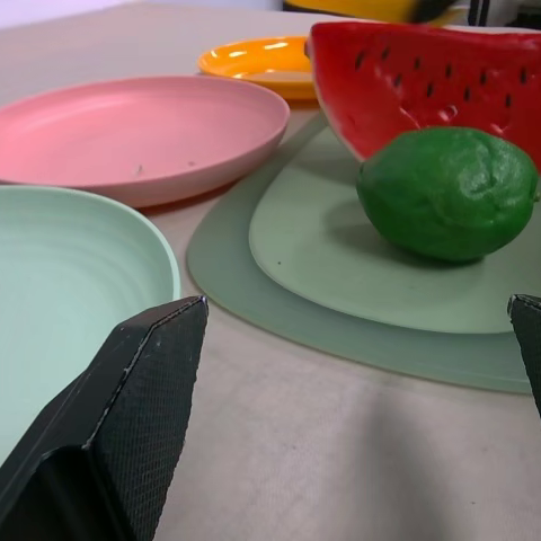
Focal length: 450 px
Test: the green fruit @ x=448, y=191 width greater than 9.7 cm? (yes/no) no
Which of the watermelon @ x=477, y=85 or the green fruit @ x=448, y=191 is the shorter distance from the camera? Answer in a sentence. Measured from the camera, the closer of the watermelon @ x=477, y=85 and the green fruit @ x=448, y=191 is the green fruit.
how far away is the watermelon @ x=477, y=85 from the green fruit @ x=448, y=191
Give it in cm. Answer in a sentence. The vector from the green fruit @ x=448, y=191 to the watermelon @ x=477, y=85 has a length of 8.7 cm.
